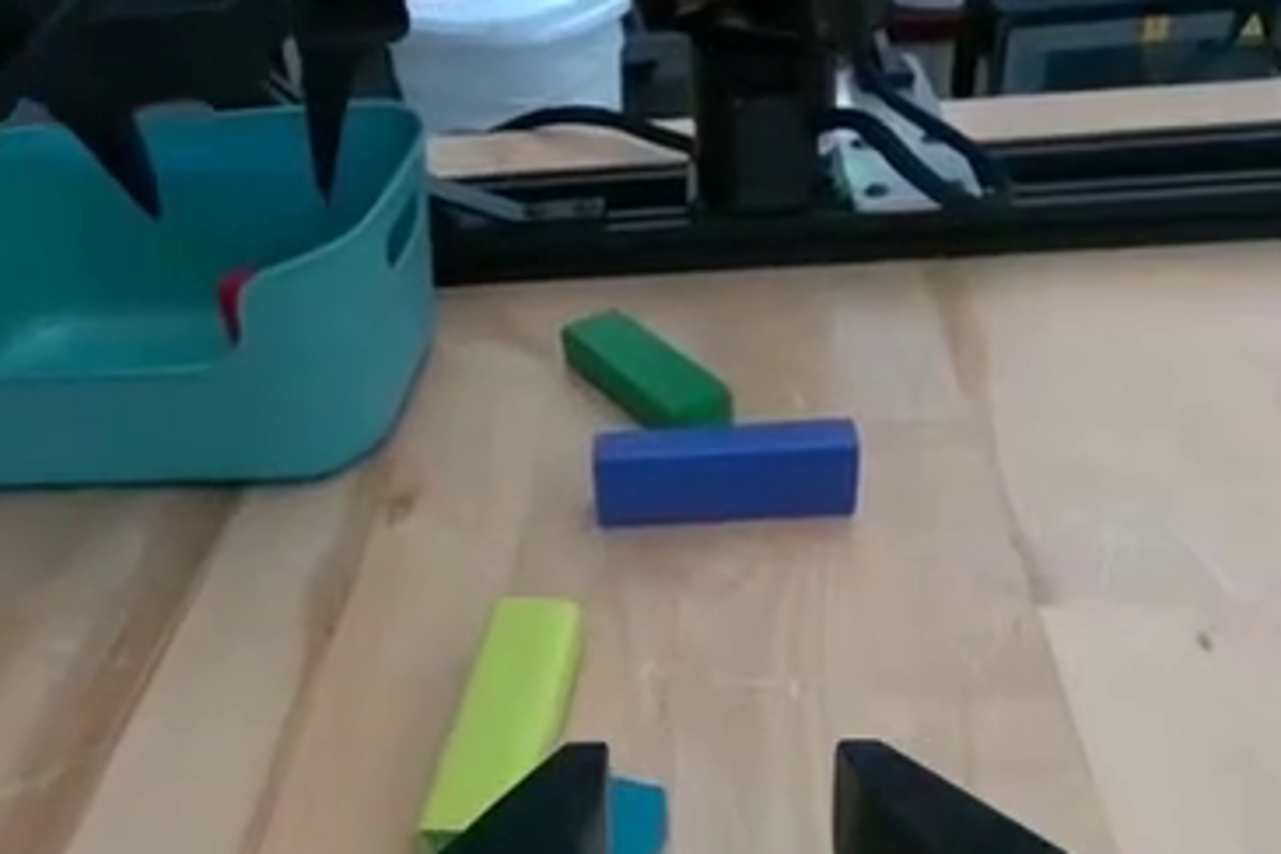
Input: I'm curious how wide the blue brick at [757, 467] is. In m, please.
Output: 0.026 m
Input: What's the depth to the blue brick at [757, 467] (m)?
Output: 0.325 m
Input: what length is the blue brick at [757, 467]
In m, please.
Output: 0.075 m
